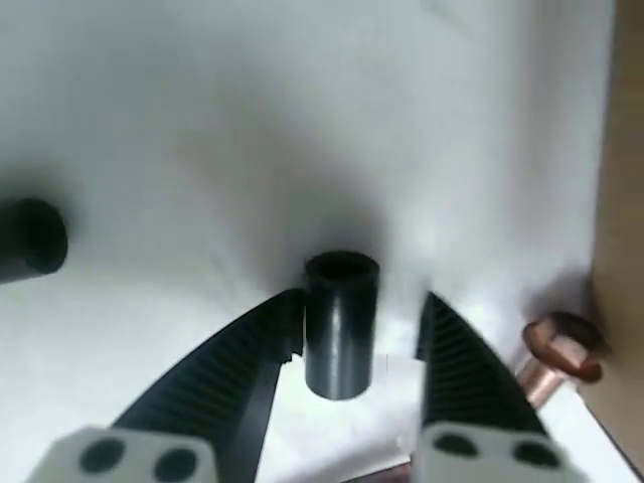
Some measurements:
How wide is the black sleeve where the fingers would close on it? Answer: The black sleeve measures 2.0 centimetres across.
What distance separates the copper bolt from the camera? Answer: Measured from the camera, the copper bolt is 12.8 centimetres away.
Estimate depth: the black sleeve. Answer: From the viewpoint of this photo, the black sleeve is 11.8 centimetres away.
